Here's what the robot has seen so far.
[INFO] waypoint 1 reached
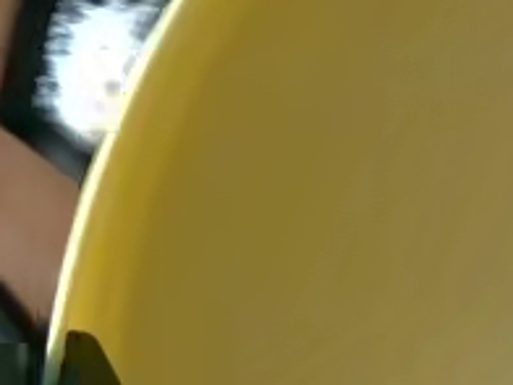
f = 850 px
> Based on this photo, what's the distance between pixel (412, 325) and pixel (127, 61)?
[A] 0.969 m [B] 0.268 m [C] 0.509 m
C
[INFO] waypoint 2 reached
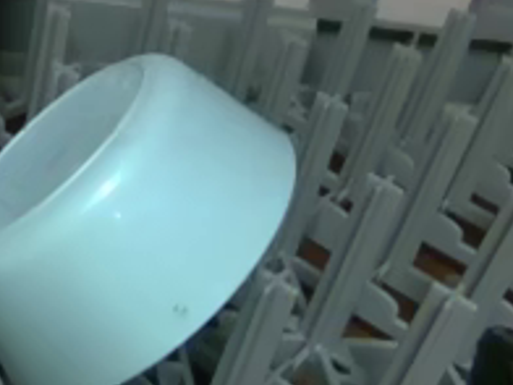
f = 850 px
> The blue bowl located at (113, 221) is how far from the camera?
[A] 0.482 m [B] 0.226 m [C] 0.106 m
B
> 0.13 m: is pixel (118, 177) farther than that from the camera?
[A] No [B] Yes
B
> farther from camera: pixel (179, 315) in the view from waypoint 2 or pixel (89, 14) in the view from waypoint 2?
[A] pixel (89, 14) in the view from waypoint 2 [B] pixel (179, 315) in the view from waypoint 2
A
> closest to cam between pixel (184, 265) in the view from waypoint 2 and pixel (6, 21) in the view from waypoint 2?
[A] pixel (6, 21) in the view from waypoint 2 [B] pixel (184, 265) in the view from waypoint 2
B
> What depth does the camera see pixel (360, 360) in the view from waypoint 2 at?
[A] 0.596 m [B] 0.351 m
B
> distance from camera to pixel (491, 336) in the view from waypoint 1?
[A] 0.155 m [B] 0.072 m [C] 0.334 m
A
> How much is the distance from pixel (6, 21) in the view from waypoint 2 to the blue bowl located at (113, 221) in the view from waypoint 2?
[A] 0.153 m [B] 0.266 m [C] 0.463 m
B
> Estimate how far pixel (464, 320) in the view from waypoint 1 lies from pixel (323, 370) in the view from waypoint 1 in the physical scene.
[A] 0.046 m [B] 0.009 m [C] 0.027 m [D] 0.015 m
C
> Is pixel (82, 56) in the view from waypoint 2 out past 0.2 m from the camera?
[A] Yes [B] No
A
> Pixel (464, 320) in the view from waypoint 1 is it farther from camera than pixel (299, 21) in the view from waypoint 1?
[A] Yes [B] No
A
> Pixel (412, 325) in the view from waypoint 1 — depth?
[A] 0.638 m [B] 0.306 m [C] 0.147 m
C
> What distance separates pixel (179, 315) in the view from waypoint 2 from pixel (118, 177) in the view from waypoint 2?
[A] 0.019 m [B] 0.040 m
B
